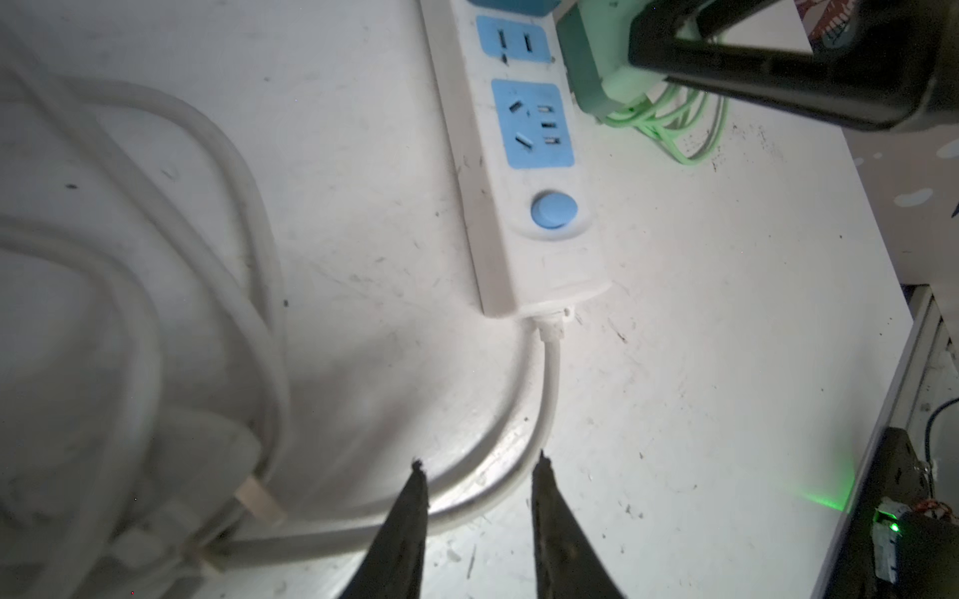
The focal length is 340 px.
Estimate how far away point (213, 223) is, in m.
0.11
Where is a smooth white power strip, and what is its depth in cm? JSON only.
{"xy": [537, 171], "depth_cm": 13.2}
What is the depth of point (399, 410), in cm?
12.7
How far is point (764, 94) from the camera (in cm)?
9.9
